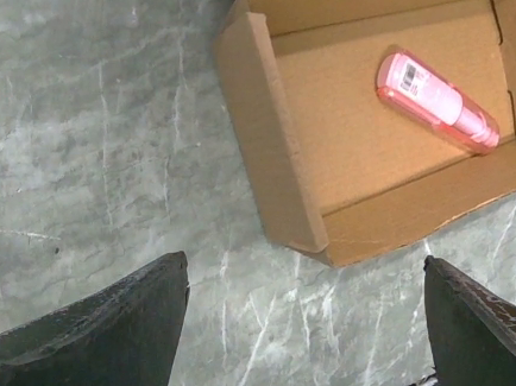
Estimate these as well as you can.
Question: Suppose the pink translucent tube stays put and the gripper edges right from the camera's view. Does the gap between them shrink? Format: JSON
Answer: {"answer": "yes"}

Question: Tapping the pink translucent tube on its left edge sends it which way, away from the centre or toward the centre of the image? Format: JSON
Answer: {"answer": "away from the centre"}

